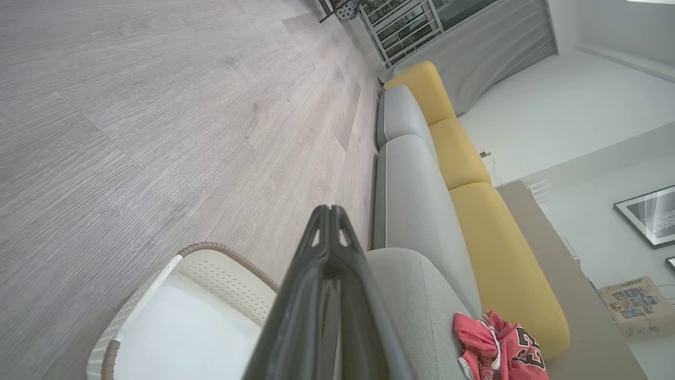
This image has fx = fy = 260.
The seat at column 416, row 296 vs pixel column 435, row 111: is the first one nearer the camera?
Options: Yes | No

Yes

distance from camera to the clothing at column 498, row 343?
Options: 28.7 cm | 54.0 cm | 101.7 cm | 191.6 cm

54.0 cm

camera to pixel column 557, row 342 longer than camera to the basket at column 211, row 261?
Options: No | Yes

Yes

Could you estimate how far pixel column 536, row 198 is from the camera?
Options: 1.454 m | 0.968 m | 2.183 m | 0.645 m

2.183 m

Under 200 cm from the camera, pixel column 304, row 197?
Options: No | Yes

Yes

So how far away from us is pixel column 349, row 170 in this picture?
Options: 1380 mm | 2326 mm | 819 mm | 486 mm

1380 mm

